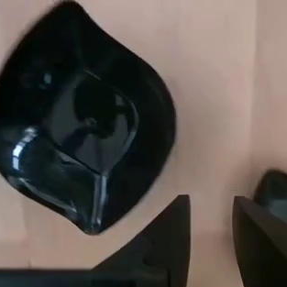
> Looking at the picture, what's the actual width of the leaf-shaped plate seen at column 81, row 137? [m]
It measures about 0.087 m.
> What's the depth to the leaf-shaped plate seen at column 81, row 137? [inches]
Estimated at 5.6 in.
